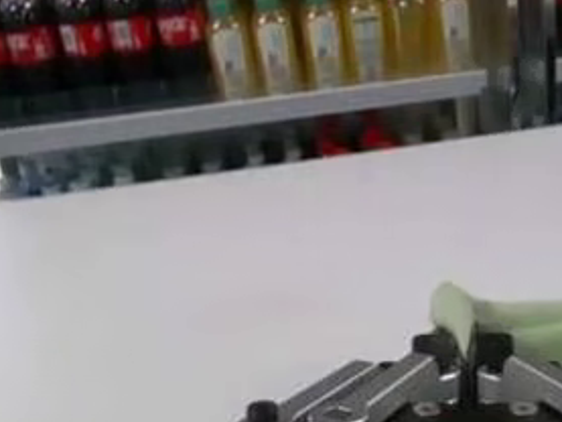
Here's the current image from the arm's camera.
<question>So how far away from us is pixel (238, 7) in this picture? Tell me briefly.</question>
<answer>From the lens, pixel (238, 7) is about 107 cm away.</answer>
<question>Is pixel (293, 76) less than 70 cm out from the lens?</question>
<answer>no</answer>
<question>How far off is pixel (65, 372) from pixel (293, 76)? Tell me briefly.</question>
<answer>distance from pixel (293, 76) to pixel (65, 372) is roughly 78 cm</answer>
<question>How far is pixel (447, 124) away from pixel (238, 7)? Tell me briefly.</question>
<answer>From pixel (447, 124) to pixel (238, 7) it is 46 cm.</answer>
